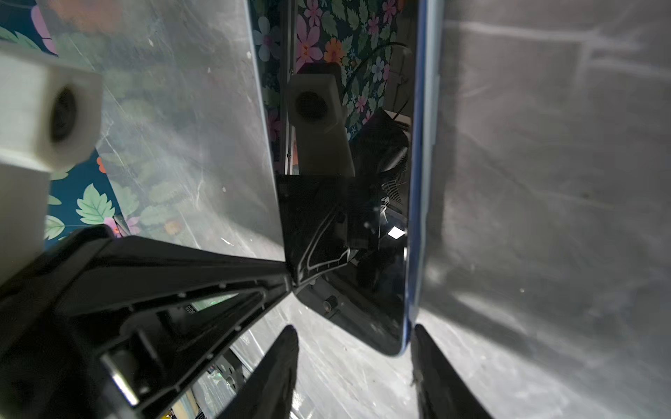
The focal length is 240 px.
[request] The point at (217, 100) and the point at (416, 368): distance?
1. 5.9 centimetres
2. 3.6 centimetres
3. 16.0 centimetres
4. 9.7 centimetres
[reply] 3. 16.0 centimetres
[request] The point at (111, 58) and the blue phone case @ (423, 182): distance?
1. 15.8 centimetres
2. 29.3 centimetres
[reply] 2. 29.3 centimetres
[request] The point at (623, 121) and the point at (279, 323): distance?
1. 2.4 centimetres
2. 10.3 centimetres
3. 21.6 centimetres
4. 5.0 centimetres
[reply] 3. 21.6 centimetres
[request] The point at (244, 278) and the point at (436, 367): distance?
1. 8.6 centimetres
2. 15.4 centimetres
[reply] 1. 8.6 centimetres
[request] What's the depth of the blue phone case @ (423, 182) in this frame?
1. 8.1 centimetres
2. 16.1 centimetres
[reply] 1. 8.1 centimetres
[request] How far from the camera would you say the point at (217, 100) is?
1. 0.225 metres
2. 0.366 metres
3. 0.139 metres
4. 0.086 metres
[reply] 3. 0.139 metres
